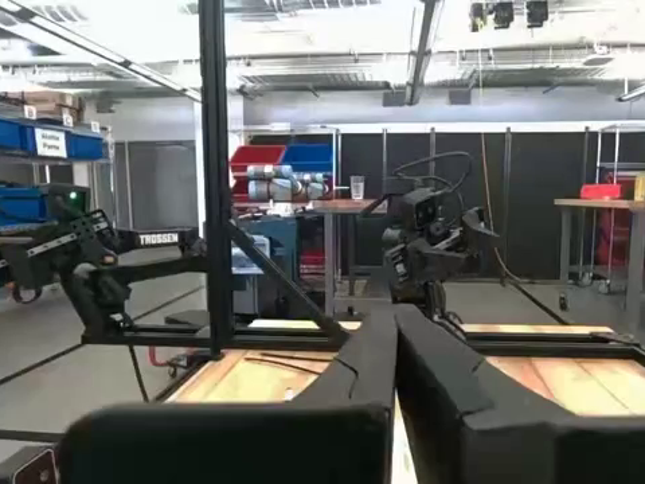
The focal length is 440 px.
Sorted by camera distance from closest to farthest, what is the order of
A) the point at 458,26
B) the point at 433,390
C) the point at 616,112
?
1. the point at 433,390
2. the point at 458,26
3. the point at 616,112

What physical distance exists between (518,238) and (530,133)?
95.8 centimetres

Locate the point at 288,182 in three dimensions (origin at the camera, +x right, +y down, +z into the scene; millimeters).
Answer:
(-204, -364, 2696)

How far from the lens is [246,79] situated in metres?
4.892

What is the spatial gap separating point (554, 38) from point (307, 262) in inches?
121.16

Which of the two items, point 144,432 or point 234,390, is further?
point 234,390

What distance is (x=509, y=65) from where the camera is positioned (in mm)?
4280

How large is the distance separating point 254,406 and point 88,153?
4.374 metres

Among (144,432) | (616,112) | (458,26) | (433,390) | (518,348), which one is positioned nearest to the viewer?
(144,432)

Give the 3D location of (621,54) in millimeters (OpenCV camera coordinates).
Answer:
(2835, -1779, 3951)

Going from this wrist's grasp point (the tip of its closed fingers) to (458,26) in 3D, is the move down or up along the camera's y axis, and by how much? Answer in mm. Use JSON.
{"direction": "up", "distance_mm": 1946}

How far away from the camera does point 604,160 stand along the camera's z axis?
12.212 ft

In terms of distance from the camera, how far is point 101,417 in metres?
0.038

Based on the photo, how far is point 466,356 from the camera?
75mm

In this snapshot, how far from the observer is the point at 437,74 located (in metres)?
4.518

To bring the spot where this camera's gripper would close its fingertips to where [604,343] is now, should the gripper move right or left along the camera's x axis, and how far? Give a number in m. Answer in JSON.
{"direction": "right", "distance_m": 0.479}

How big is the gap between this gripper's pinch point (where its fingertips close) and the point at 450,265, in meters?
0.500

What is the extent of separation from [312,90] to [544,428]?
523.1 centimetres

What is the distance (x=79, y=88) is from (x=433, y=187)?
5224 mm

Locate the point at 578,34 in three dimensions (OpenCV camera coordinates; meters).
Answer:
(2.327, -1.888, 3.816)

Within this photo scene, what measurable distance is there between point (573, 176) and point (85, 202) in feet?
13.144

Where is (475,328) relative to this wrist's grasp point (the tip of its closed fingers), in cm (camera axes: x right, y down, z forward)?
(28.0, 15.0, 72.6)

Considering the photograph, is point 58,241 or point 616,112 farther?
point 616,112

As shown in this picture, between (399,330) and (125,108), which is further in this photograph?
(125,108)

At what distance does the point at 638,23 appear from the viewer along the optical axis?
11.835 ft

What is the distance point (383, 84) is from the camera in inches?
189.05

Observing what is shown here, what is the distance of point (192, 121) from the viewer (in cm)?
469.5
